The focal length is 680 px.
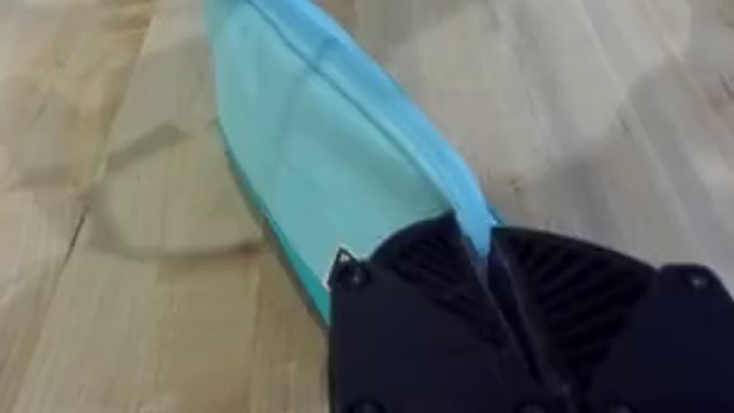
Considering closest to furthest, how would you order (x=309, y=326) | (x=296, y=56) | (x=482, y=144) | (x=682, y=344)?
(x=682, y=344) < (x=296, y=56) < (x=309, y=326) < (x=482, y=144)

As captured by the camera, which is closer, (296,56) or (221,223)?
(296,56)

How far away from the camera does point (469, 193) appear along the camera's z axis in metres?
0.184

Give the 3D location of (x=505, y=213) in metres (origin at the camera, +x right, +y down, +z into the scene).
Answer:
(0.063, 0.003, 0.319)

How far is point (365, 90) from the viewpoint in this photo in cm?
21.1

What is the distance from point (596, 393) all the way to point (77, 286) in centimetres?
24.8

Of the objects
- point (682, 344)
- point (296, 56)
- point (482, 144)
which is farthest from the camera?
point (482, 144)

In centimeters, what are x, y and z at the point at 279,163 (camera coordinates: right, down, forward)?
(-3.1, -1.5, 23.9)

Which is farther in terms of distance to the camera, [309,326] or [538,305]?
[309,326]

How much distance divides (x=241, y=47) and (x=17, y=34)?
28.0cm

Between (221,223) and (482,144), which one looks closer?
(221,223)

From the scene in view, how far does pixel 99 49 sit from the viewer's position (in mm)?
430

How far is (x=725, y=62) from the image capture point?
39.5 cm

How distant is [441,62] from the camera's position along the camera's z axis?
405 mm

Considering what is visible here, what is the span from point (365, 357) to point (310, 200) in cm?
11.3

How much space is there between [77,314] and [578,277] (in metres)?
0.222

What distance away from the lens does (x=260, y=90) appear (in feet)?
0.789

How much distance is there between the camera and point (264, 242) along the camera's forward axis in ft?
1.024

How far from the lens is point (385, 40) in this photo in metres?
0.423

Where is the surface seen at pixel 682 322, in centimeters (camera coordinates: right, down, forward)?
(5.7, 2.1, 12.7)

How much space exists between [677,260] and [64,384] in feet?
0.847

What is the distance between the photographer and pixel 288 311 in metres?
0.285

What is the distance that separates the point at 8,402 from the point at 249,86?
15.5cm
